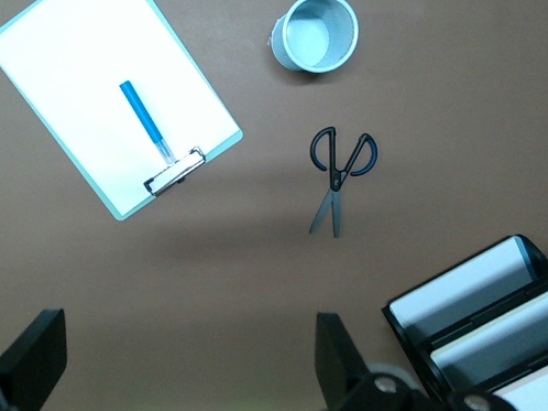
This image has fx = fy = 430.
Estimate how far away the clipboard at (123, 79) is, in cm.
60.0
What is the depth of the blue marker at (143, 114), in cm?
59.2
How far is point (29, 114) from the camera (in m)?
0.593
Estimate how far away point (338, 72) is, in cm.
59.8
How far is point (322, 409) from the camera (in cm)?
68.9
